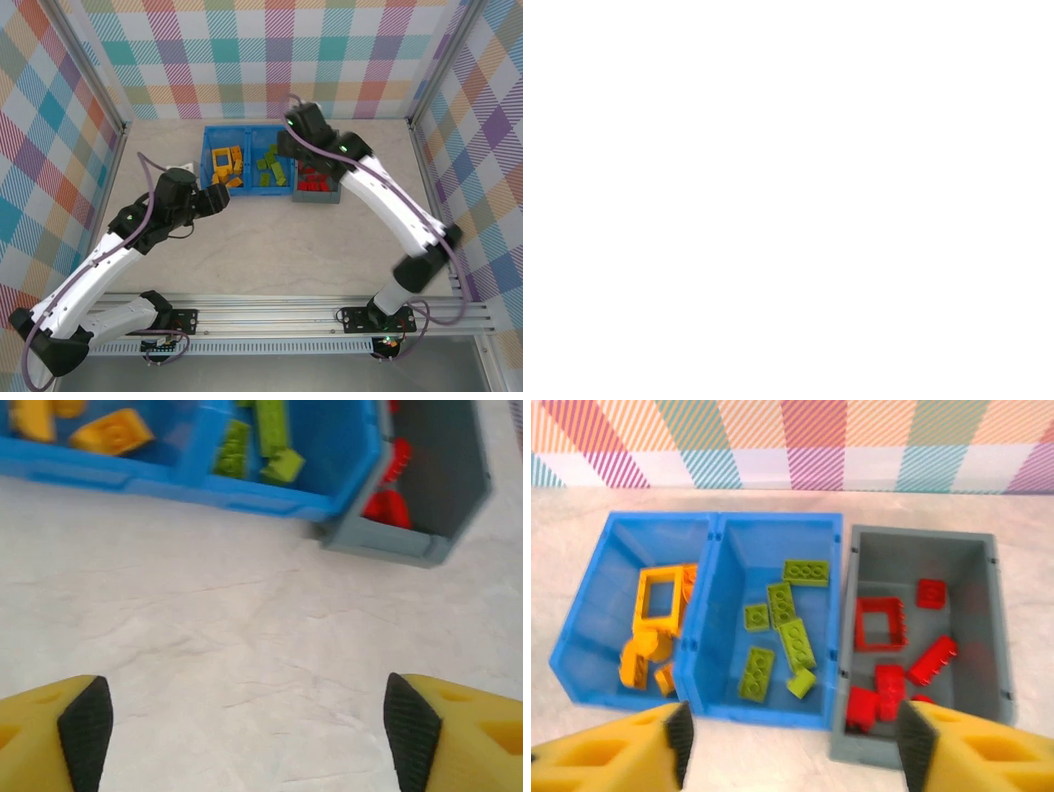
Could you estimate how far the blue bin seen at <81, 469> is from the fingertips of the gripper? 24.7 cm
